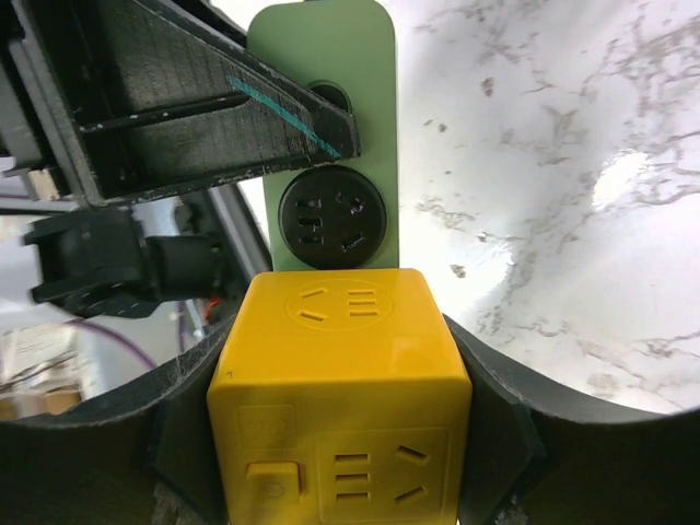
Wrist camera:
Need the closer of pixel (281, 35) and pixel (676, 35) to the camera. pixel (281, 35)
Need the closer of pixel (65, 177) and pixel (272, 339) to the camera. pixel (272, 339)
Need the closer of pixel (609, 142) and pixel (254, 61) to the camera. pixel (254, 61)
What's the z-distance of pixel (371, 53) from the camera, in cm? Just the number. 12.7
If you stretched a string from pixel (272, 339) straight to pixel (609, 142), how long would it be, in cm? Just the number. 18.4
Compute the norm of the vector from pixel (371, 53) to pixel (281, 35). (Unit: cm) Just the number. 2.7
